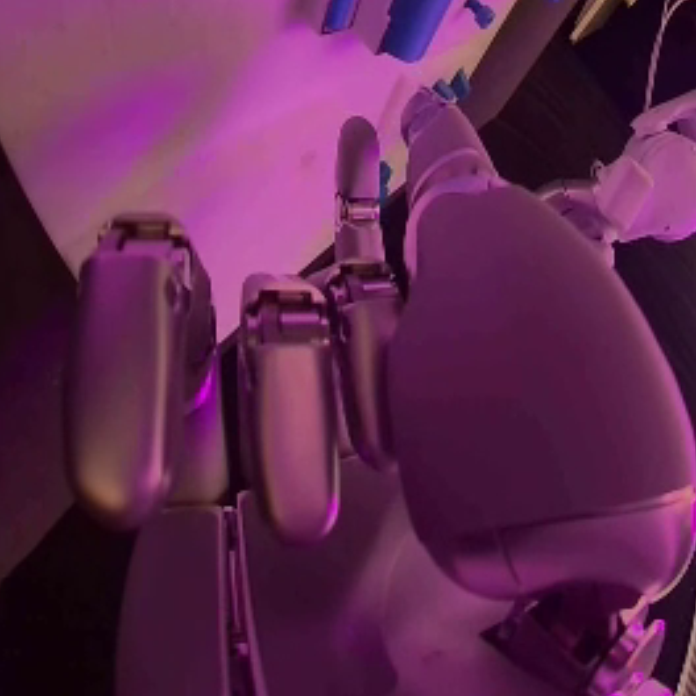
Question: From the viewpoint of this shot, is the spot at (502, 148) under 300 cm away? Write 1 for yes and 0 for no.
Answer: 1

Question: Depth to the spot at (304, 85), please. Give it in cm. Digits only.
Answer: 15.0

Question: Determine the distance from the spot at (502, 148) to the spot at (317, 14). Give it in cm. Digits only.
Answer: 148.6

